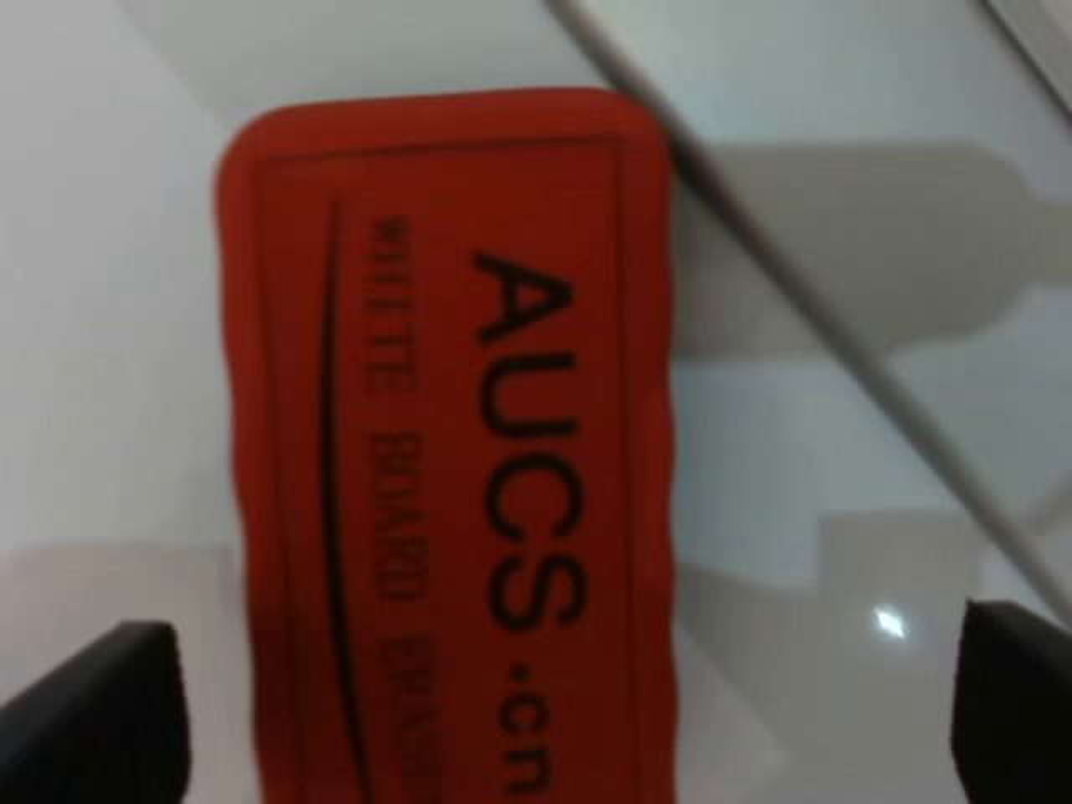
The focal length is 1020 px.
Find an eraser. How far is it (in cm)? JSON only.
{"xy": [453, 434], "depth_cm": 13.3}
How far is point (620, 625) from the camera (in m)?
0.14
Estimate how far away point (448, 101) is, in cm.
13.0
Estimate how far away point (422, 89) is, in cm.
14.4
